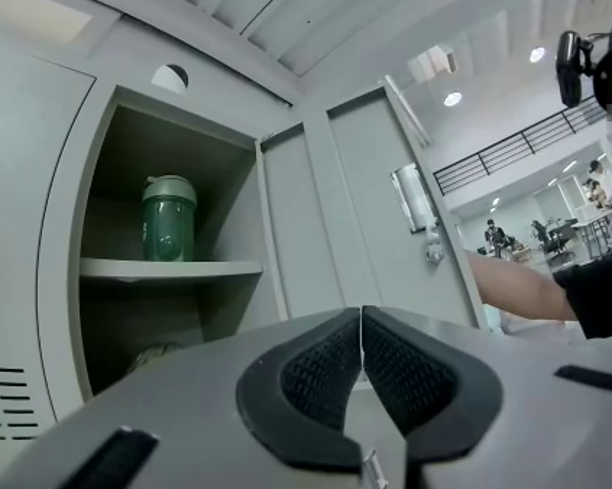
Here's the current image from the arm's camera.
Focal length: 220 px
Input: Find a bottle. Give the pixel, then the depth in inches.
Output: (167, 222), 12.6 in
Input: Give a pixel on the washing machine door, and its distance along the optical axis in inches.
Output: The camera can't see the washing machine door from here.
Input: what depth is the spot at pixel (544, 109) at
Output: Somewhere near 113.7 in.
Input: Locate a door and estimate the distance from the camera (inches).
Output: (376, 203), 11.5 in
Input: I'd like the distance from the camera to the spot at pixel (510, 223).
Output: I'd say 184.5 in.
